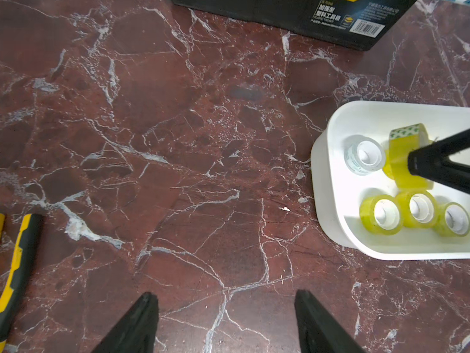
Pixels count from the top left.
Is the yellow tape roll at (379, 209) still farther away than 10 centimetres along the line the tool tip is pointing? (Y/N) Y
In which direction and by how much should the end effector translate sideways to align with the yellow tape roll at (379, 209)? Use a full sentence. To be in line with the yellow tape roll at (379, 209), the fingertips should slide 20.5 centimetres to the right.
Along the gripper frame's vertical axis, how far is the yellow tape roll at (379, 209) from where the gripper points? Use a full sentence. The up/down move of the end effector in its own frame that lines it up with the yellow tape roll at (379, 209) is 7.4 centimetres down.
